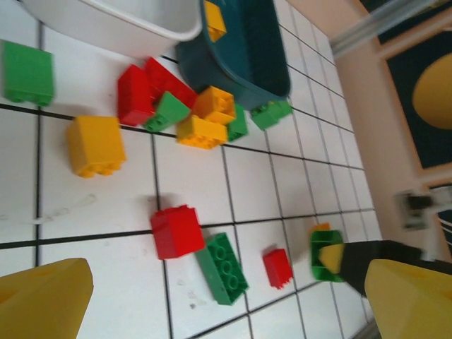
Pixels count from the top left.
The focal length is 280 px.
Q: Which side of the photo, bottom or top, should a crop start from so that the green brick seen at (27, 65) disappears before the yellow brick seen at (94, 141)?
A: top
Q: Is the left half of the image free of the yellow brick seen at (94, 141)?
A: no
